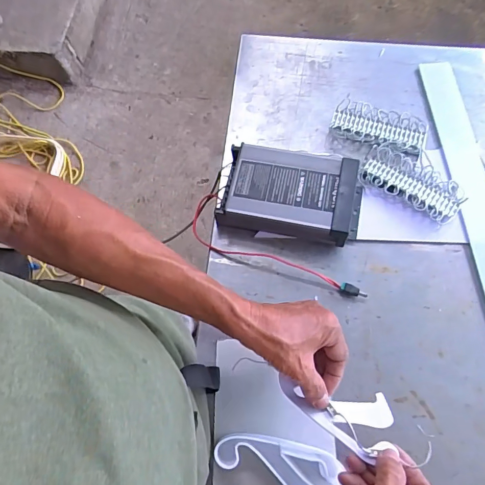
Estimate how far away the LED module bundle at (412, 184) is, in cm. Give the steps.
Opposite edges: (364, 159), (460, 208)
Real size: about 15.2 cm
Size in the image = sqrt((460 - 364)^2 + (208 - 159)^2) = 108 px
Focal length: about 390 px
Depth = focal length * real size / size in the image = 390 * 15.2 / 108 = 54.9 cm
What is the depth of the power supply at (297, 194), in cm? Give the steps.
Opposite edges: (226, 184), (359, 206)
Real size: about 18.6 cm
Size in the image = sqrt((359 - 226)^2 + (206 - 184)^2) = 135 px
Depth = focal length * real size / size in the image = 390 * 18.6 / 135 = 53.7 cm
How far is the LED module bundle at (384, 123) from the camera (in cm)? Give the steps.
Opposite edges: (333, 114), (426, 139)
Real size: about 14.6 cm
Size in the image = sqrt((426 - 333)^2 + (139 - 114)^2) = 96 px
Depth = focal length * real size / size in the image = 390 * 14.6 / 96 = 59.3 cm
